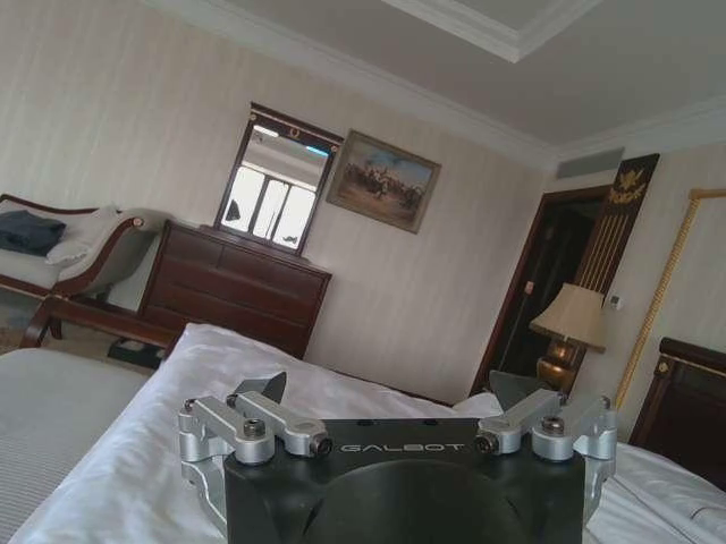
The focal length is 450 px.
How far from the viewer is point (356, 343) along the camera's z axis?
3.72 metres

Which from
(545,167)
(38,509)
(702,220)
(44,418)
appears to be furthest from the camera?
(545,167)

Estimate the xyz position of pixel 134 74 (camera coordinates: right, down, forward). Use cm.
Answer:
(-166.9, -148.4, 320.5)

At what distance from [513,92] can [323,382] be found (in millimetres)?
2560

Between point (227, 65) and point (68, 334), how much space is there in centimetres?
218.2

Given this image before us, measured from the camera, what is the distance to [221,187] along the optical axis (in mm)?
3398

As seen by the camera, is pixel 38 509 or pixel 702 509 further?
pixel 702 509

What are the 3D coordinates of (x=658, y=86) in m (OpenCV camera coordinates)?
(1.649, -1.085, 2.498)

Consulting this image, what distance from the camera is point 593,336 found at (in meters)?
2.48

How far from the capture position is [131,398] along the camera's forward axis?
1321mm

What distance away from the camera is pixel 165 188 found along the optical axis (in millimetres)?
3323

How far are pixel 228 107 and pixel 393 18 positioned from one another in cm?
139.8

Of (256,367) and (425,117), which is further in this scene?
(425,117)

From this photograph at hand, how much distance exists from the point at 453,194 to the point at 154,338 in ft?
9.09

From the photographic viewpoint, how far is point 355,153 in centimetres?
354.8

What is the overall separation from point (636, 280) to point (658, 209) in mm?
438

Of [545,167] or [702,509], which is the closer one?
[702,509]

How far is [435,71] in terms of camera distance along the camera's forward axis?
10.404ft

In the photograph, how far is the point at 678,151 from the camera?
2.58 meters

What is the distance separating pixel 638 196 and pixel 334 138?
2.13m

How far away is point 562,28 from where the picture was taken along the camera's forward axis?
2.26m

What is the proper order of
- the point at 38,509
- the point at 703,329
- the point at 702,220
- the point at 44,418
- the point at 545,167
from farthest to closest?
1. the point at 545,167
2. the point at 702,220
3. the point at 703,329
4. the point at 44,418
5. the point at 38,509

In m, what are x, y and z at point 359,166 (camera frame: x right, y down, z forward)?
(-0.051, -0.901, 3.563)
